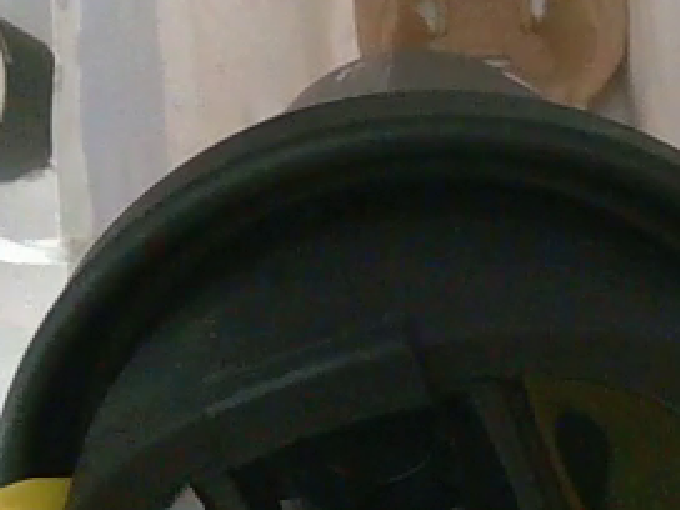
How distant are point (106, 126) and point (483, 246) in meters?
0.143

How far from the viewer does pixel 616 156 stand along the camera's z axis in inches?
3.18

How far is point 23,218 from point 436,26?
215 mm

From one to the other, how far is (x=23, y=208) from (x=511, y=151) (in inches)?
16.91

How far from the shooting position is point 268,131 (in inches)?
3.41

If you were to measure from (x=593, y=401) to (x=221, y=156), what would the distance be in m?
0.038

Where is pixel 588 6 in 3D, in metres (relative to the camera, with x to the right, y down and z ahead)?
(0.100, -0.100, 0.381)

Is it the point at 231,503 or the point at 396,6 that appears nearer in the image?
the point at 231,503

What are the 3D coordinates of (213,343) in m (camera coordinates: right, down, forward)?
(-0.010, 0.007, 0.079)

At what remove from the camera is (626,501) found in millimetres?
81

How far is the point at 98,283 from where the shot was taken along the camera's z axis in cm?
8.8

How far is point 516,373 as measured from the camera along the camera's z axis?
7.1 centimetres

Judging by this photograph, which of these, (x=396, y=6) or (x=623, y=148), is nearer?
(x=623, y=148)

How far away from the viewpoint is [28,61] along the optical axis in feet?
1.321

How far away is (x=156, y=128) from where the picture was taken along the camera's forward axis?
9.09 inches

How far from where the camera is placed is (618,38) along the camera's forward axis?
1.225ft

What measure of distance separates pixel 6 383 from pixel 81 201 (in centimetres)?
31.1

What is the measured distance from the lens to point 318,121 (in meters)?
0.085

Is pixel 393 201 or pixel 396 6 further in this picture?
pixel 396 6

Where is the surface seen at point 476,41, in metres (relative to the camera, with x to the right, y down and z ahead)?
(0.058, -0.092, 0.413)
